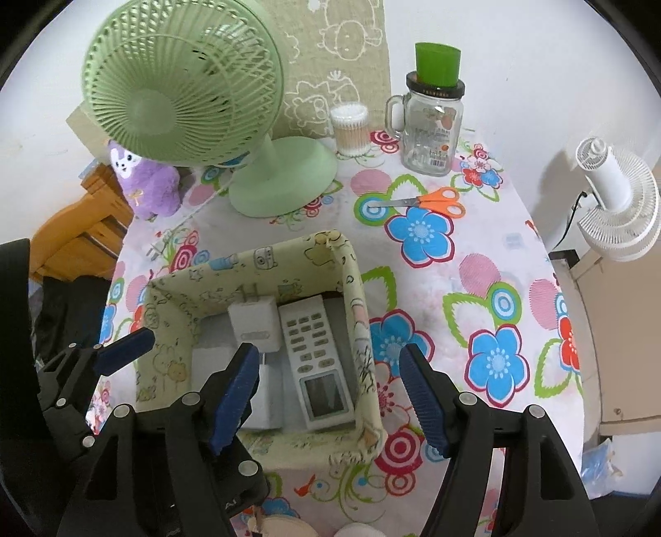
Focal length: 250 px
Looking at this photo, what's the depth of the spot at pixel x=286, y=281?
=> 8.5 inches
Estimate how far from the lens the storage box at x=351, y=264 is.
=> 6.7 inches
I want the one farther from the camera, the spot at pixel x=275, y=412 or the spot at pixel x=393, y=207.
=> the spot at pixel x=393, y=207
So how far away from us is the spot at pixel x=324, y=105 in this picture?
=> 13.6 inches
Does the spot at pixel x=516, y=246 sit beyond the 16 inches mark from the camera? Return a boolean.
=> false
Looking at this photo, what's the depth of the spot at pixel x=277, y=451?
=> 5.3 inches
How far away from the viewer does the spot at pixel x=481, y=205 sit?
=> 11.2 inches
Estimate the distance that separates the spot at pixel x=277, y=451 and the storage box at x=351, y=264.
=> 5.3 inches
